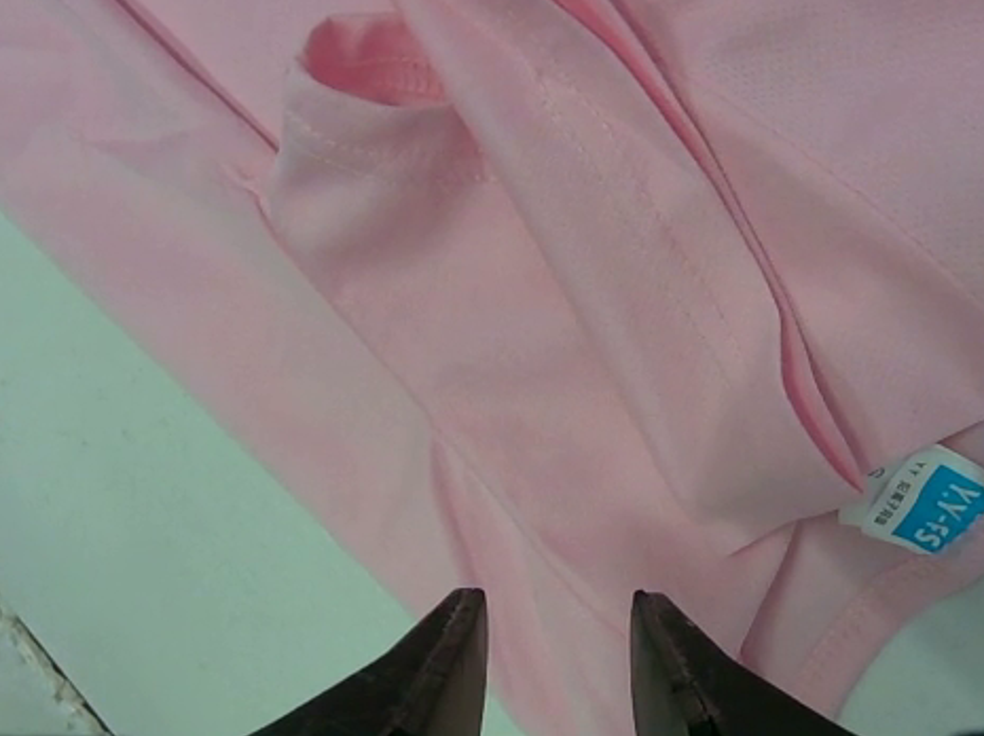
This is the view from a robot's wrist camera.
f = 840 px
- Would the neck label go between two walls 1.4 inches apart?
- yep
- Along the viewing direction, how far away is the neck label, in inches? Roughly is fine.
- about 7 inches
